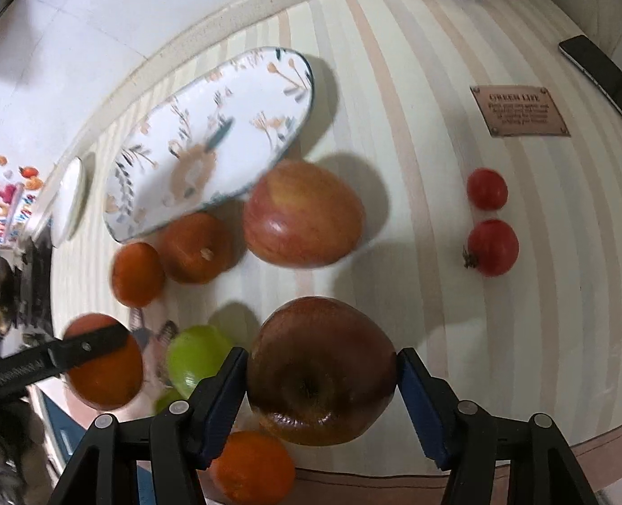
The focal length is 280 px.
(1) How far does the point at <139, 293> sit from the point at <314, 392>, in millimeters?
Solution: 195 millimeters.
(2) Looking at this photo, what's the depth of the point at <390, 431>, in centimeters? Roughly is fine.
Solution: 15 centimeters.
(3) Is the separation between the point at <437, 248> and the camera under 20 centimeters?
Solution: Yep.
